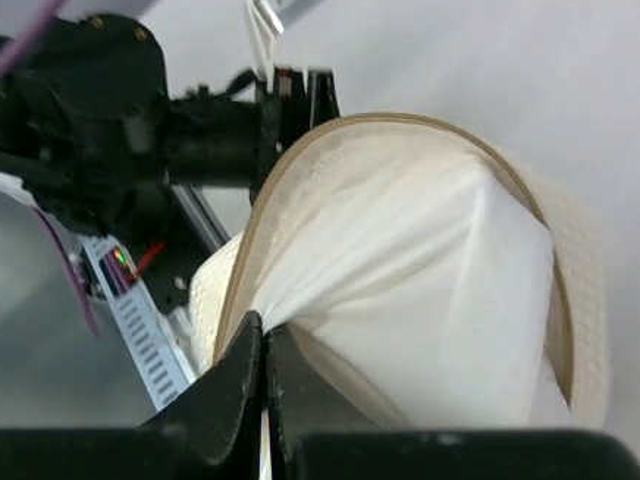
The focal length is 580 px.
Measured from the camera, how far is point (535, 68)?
481 mm

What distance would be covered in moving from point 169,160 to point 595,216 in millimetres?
302

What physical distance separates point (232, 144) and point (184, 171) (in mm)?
34

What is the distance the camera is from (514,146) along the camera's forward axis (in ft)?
1.53

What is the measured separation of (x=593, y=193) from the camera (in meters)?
0.43

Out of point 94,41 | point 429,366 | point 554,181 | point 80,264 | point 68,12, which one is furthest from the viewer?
point 68,12

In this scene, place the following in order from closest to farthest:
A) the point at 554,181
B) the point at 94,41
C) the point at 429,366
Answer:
1. the point at 429,366
2. the point at 94,41
3. the point at 554,181

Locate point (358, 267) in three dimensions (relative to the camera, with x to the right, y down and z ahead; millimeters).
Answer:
(9, 7, 144)

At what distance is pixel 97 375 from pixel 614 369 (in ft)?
1.43

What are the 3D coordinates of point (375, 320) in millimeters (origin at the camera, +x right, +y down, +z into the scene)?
(13, 20, 143)

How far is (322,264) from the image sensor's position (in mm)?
147

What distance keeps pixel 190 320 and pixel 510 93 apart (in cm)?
33.6

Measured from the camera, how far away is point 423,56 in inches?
20.61

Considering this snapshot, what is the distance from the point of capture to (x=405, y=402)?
0.461ft

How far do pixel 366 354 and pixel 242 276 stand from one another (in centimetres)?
4.0

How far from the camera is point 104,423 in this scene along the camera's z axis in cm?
51.7

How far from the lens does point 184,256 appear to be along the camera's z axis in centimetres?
53.4

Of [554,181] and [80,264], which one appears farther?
[80,264]

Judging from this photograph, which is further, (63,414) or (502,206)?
(63,414)

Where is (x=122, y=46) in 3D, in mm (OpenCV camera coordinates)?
(-97, -95, 273)

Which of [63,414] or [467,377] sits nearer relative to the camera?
[467,377]

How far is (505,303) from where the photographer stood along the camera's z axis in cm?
14.8

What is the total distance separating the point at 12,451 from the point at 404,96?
51.4cm
